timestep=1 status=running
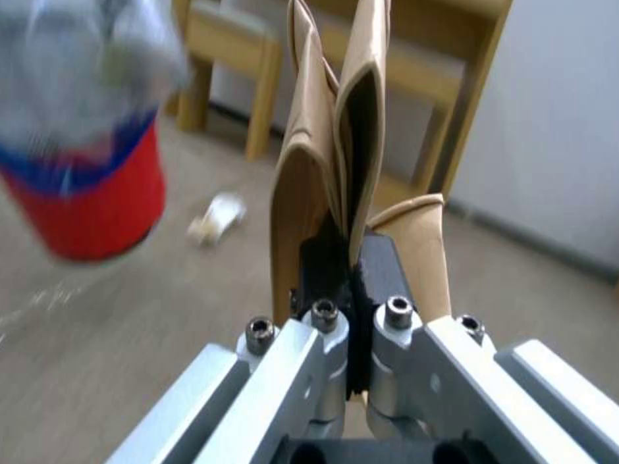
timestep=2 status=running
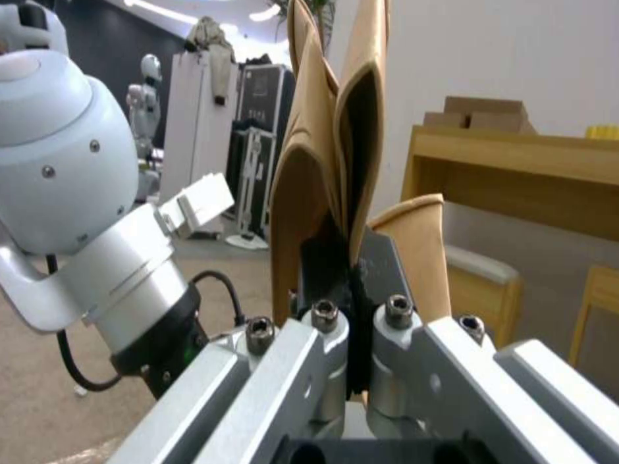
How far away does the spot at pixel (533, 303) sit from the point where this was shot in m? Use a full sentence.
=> As far as I can tell, the spot at pixel (533, 303) is 1.4 meters from the camera.
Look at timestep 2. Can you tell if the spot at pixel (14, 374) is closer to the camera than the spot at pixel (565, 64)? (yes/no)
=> Yes.
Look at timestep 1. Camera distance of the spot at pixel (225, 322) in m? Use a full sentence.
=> Seen from the camera, the spot at pixel (225, 322) lies at a depth of 0.5 meters.
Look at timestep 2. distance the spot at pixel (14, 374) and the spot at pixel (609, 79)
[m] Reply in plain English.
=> Straight-line distance, the spot at pixel (14, 374) to the spot at pixel (609, 79): 2.1 meters.
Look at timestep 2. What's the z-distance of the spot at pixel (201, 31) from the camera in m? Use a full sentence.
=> Relative to the camera, the spot at pixel (201, 31) sits at a depth of 2.2 meters.
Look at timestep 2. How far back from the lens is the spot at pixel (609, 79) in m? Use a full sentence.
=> Seen from the camera, the spot at pixel (609, 79) lies at a depth of 1.3 meters.
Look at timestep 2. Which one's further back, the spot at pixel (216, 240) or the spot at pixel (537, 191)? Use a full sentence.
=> Comparing the spot at pixel (216, 240) with the spot at pixel (537, 191), the object at greater depth is the spot at pixel (216, 240).
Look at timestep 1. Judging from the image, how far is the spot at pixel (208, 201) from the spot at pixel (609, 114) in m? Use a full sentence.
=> The distance of the spot at pixel (208, 201) from the spot at pixel (609, 114) is about 1.8 meters.
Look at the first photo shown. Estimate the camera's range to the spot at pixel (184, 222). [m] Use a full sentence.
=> The estimated depth of the spot at pixel (184, 222) from the camera is 0.7 meters.
